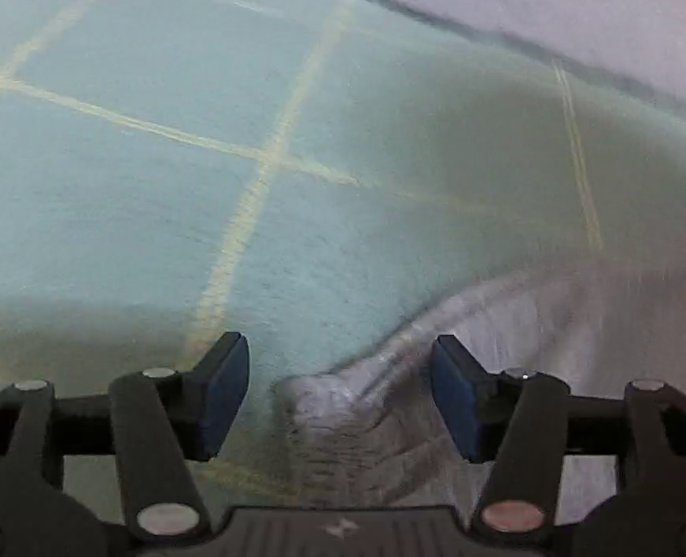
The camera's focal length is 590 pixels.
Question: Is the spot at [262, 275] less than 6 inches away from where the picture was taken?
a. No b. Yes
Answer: a. No

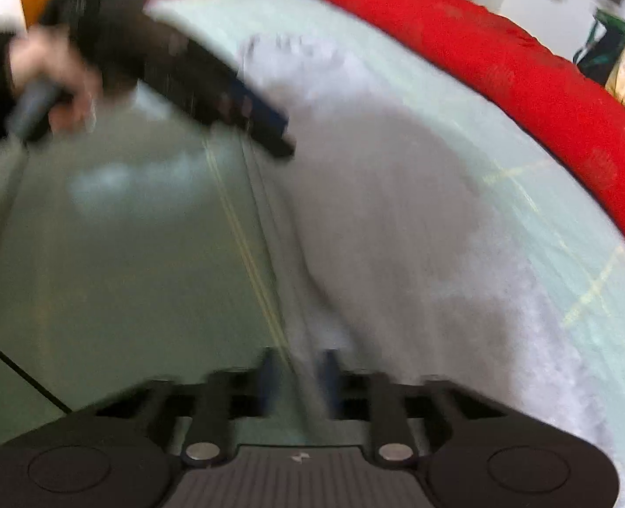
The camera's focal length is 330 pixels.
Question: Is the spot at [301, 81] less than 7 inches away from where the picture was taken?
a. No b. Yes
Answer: a. No

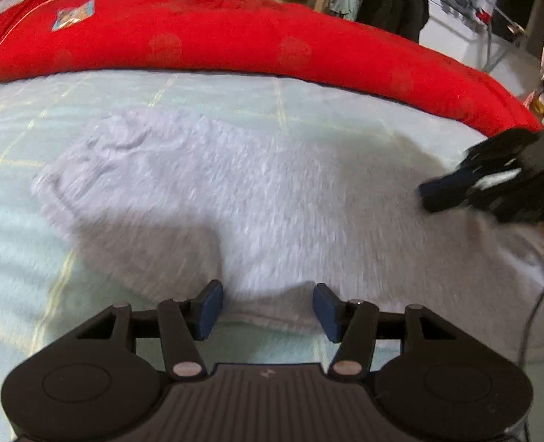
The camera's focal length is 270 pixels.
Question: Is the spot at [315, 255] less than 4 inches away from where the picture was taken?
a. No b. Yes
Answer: a. No

